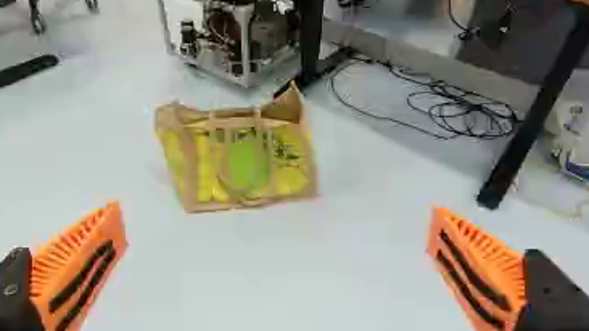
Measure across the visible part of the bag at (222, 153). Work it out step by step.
Physical span ≈ 46.7 cm
Edges: (165, 161), (309, 142)
Apparent span = sqrt((309 - 165)^2 + (161 - 142)^2) = 145 px
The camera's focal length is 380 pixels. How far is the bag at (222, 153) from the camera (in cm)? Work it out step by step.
Distance = focal length * physical span / apparent span = 380 * 46.7 / 145 = 122.4 cm
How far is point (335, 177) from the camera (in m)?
1.379
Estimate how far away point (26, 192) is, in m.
1.332
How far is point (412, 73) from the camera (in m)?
1.903
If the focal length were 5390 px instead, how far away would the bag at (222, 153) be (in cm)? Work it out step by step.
Distance = focal length * physical span / apparent span = 5390 * 46.7 / 145 = 1736.0 cm
